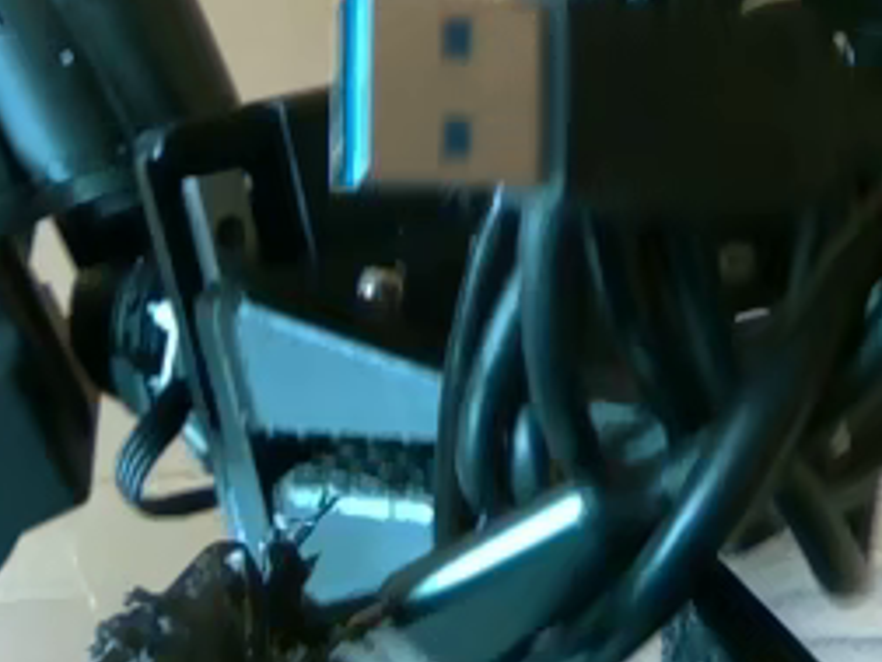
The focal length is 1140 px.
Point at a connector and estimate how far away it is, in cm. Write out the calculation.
Pixel: (614, 103)
Edge pixels: (634, 209), (645, 9)
Size in the image = √((645 − 634)² + (209 − 9)²) = 200 px
Real size ≈ 1.5 cm
Depth = focal length × real size ÷ size in the image = 1140 × 1.5 ÷ 200 = 8.6 cm
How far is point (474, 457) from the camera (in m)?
0.099
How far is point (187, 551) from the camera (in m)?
0.848
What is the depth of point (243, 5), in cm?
92.6
